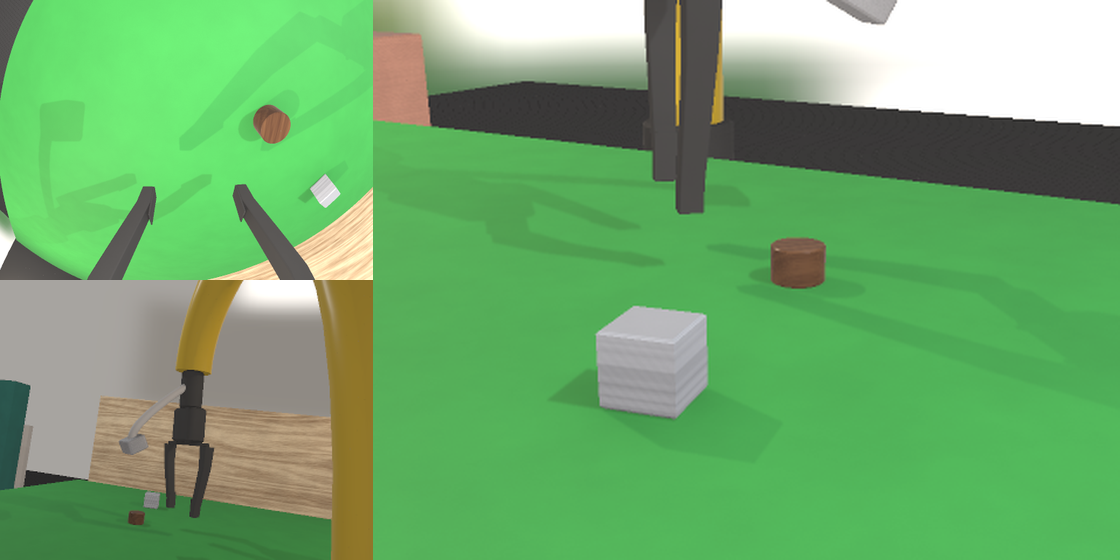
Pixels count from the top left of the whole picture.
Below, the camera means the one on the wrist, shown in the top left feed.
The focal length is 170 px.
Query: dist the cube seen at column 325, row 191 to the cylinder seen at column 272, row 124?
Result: Roughly 6.4 inches
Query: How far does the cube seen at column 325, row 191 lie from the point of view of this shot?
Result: Roughly 6.9 inches
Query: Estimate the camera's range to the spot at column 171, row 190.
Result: Roughly 7.7 inches
